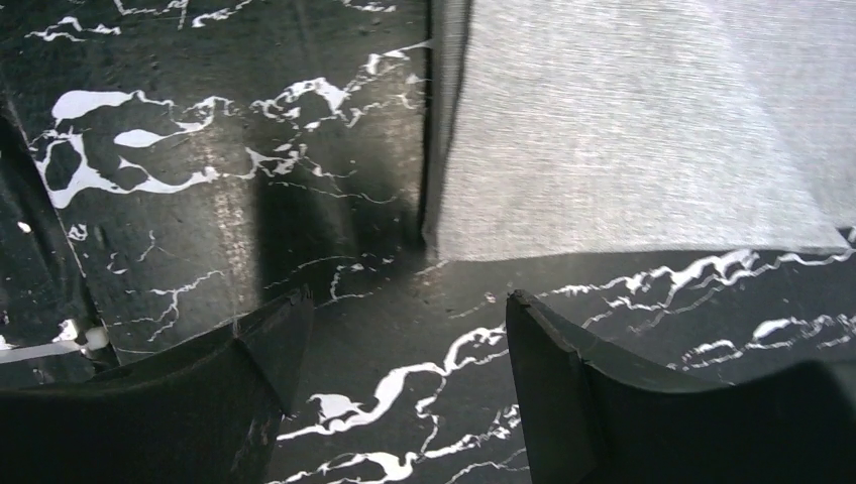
| L/R of the cloth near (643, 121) w.r.t. gripper | Right |
| the cloth distance from viewpoint | 208 mm |
